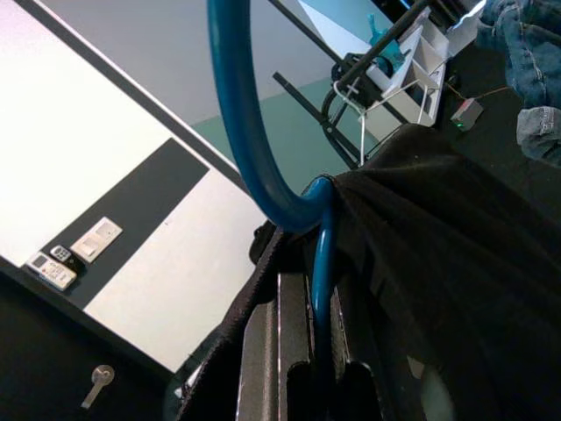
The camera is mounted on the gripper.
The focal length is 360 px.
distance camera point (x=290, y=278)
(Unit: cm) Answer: 8.2 centimetres
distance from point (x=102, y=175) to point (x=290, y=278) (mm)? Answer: 1327 millimetres
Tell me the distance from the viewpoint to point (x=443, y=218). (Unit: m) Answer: 0.125 metres
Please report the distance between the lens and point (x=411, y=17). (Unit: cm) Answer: 59.6 centimetres
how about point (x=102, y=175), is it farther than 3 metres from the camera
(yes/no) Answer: No
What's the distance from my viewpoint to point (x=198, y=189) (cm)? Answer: 138.9 centimetres
